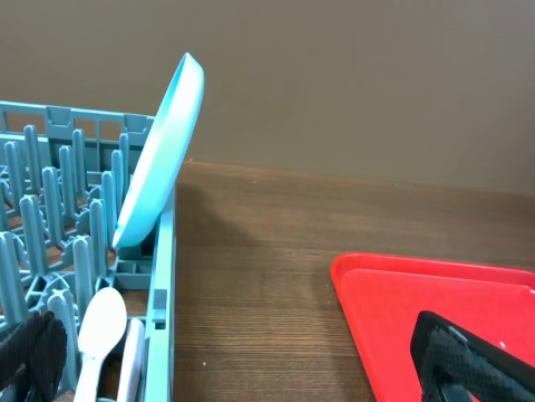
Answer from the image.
(1) Does the end effector need a leftward or rightward shift to align with the spoon seen at (x=103, y=325)?
Solution: Left.
(2) Please tell me the depth of the spoon seen at (x=103, y=325) as seen from the camera. Measure in centimeters. A rough figure will do. Don't use digits.
Solution: Twenty-five centimetres.
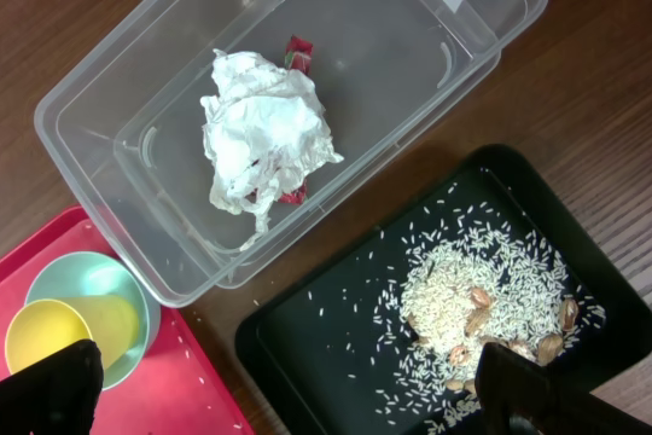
(3) Does the end effector need a leftward or rightward shift to align with the white tissue?
Solution: Left.
(4) Please tell me the depth of the white tissue as seen from the camera. Measure in centimeters. A rough figure will do. Don't use digits.
Solution: Thirty-one centimetres.
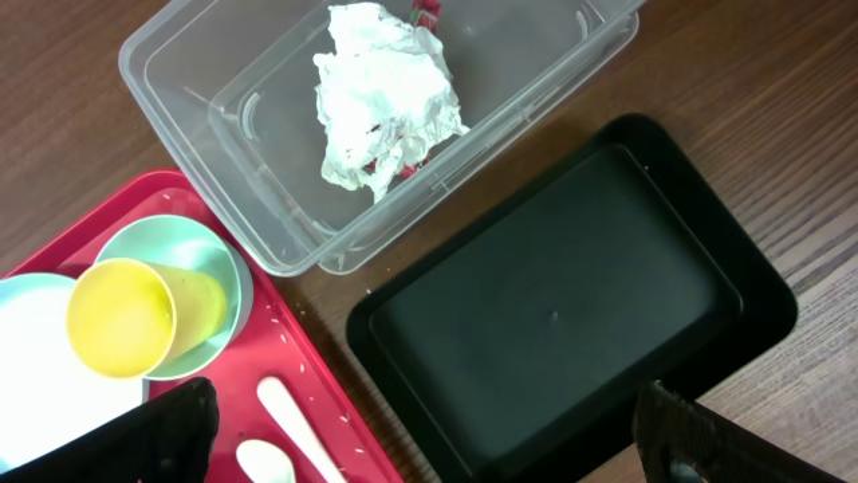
(5) Does the end effector need a leftward or rightward shift to align with the black tray seen at (x=606, y=289)?
Solution: Right.
(6) Please tell me the depth of the red plastic serving tray seen at (x=272, y=350) as seen from the camera. Measure in centimeters. A rough figure will do. Don't use digits.
Solution: Thirty-five centimetres.
